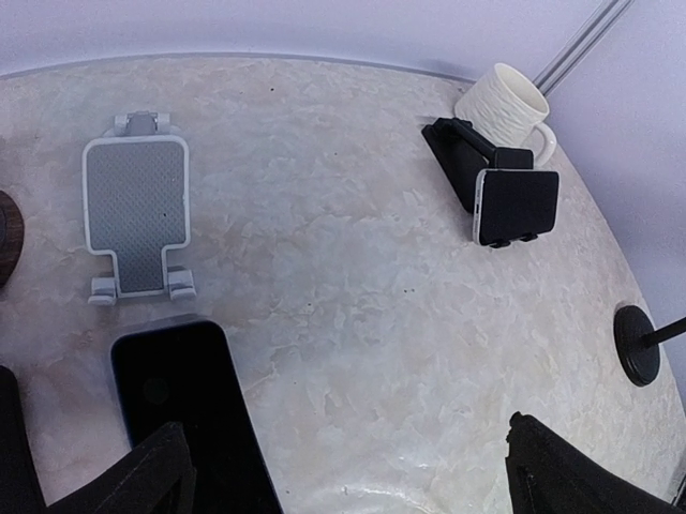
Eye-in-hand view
- Suppose someone at the camera is told the white mug is rightward of the dark phone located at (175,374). Were they told the truth?
a) yes b) no
- a)
- If only the left half of the picture were kept, would the dark phone be cropped out?
a) no b) yes
- a)
- Which vertical edge of the picture, right or left, is furthest from the white mug?
a) right b) left
- b)
- Which is safer from a crop that removes the bottom part of the photo, the white mug or the dark phone?
a) the white mug b) the dark phone
- a)
- If the white mug and the dark phone were lined up directly in front of the lens without changing how far each is from it, which would be at least partly hidden, the white mug or the dark phone?
a) the white mug b) the dark phone
- a)
- If the dark phone and the white mug were towed in a line straight toward the camera, would the dark phone be in front?
a) no b) yes
- b)
